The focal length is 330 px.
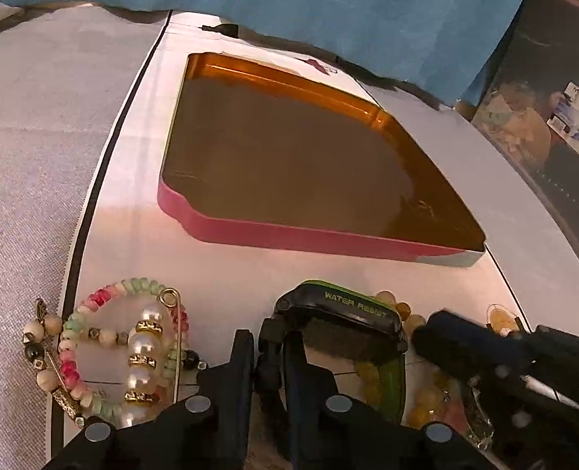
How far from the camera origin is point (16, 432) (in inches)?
2.68

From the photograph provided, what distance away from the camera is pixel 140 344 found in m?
0.100

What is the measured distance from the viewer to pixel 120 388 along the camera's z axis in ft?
0.314

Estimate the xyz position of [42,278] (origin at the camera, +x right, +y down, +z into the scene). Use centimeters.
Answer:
(-10.6, 1.7, 11.2)

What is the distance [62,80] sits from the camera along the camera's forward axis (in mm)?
223

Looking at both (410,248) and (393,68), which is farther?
(393,68)

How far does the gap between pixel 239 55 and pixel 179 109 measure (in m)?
0.218

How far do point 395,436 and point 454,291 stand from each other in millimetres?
174

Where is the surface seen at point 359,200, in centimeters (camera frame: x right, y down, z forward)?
(5.2, -2.6, 24.1)

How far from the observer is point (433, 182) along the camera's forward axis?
1.004 feet

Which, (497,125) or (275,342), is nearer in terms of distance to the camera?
(275,342)

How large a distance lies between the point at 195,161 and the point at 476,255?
216 mm

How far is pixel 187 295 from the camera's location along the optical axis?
0.136 m

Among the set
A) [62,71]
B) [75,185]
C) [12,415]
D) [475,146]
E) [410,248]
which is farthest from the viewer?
[475,146]

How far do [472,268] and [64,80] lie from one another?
39.2 cm

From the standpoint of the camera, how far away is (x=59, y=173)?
15.3cm

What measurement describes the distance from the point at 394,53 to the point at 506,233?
1.123 feet

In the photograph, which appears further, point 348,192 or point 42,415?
point 348,192

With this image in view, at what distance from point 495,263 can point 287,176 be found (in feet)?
0.693

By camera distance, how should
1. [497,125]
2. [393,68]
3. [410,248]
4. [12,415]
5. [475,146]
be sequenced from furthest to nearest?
[497,125] > [475,146] > [393,68] > [410,248] > [12,415]

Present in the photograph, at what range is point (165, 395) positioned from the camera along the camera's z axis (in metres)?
0.098

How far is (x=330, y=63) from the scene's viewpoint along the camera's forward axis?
0.545 metres

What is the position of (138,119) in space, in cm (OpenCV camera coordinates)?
(-11.0, -8.7, 21.4)
